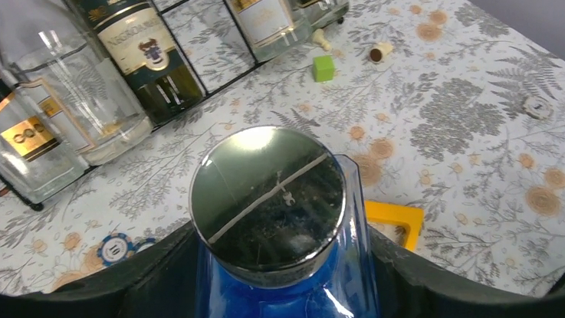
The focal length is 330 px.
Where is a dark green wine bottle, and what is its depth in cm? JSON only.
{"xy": [125, 21], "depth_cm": 34.9}
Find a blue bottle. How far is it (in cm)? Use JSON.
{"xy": [249, 208], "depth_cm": 8.6}
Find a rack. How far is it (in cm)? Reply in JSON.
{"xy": [37, 207], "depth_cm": 39.2}
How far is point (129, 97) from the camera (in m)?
0.38
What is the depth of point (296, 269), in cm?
8.2
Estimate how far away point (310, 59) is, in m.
0.50
